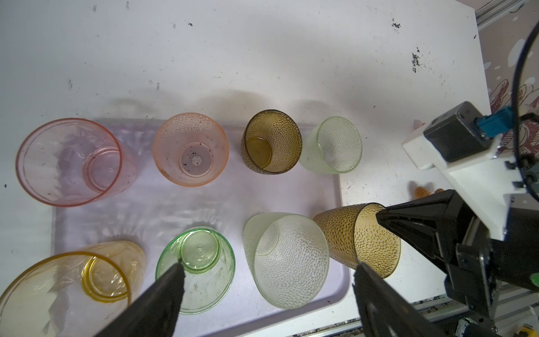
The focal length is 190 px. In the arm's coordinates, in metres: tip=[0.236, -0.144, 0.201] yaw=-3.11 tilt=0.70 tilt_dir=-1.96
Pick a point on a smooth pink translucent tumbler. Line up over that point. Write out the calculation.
Smooth pink translucent tumbler: at (75, 166)
Where the gripper would land: (223, 224)
Offset right in the picture ≈ -0.171 m
Offset up in the picture ≈ 0.069 m
Picture right, in the arm's axes = (cos(yaw), sin(yaw)) = (cos(-3.11), sin(-3.11)) = (-1.000, -0.032)
Picture up, in the arm's axes = (-sin(yaw), cos(yaw)) = (0.032, -1.000)
Move = offset right × picture right + offset up × picture up = -0.171 × (-1.000, -0.032) + 0.069 × (0.032, -1.000) = (0.173, -0.064) m
Goal = tip + move = (0.236, -0.144) + (0.173, -0.064) = (0.409, -0.208) m
Distance to move = √(0.173² + (-0.064)²) = 0.184 m
Lined up before moving (within 0.02 m)? 0.184 ≥ 0.02, so no
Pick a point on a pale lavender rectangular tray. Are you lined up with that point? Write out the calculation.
Pale lavender rectangular tray: at (144, 215)
Where the gripper would land: (223, 224)
Offset right in the picture ≈ -0.099 m
Offset up in the picture ≈ 0.014 m
Picture right, in the arm's axes = (cos(yaw), sin(yaw)) = (cos(-3.11), sin(-3.11)) = (-1.000, -0.032)
Picture up, in the arm's axes = (-sin(yaw), cos(yaw)) = (0.032, -1.000)
Move = offset right × picture right + offset up × picture up = -0.099 × (-1.000, -0.032) + 0.014 × (0.032, -1.000) = (0.099, -0.011) m
Goal = tip + move = (0.236, -0.144) + (0.099, -0.011) = (0.335, -0.155) m
Distance to move = √(0.099² + (-0.011)²) = 0.100 m
Lined up (within 0.02 m)? 0.100 ≥ 0.02, so no
